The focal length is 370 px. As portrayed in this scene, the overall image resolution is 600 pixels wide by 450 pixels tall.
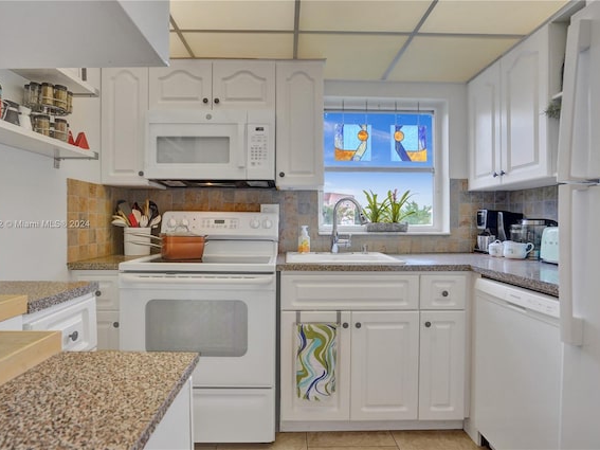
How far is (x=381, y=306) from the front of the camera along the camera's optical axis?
6.18ft

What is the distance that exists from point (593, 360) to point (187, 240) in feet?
5.55

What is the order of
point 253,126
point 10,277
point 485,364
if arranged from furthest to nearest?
point 253,126
point 485,364
point 10,277

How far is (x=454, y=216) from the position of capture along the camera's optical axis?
8.39 ft

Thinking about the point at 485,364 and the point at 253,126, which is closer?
the point at 485,364

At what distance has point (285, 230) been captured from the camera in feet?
8.07

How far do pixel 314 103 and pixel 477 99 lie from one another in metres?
1.06

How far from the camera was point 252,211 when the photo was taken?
7.97 feet

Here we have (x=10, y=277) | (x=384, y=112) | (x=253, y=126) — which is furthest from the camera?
(x=384, y=112)

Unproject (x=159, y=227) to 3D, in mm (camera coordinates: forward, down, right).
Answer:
(2393, 14, -921)

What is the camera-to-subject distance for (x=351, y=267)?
186 cm

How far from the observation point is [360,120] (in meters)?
2.63

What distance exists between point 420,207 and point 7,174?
7.72ft

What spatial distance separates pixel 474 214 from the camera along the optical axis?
256 centimetres

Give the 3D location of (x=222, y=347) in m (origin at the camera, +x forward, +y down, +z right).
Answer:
(1.79, 0.60, -0.38)

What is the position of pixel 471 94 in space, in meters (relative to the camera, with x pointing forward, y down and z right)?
(2.43, -0.85, 1.12)

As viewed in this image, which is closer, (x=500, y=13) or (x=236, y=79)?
(x=500, y=13)

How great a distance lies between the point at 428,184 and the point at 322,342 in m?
1.44

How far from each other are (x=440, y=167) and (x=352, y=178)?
2.06 feet

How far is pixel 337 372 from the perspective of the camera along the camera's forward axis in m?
1.86

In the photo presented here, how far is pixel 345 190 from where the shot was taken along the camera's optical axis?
8.59 feet

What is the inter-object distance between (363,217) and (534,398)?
1.31m
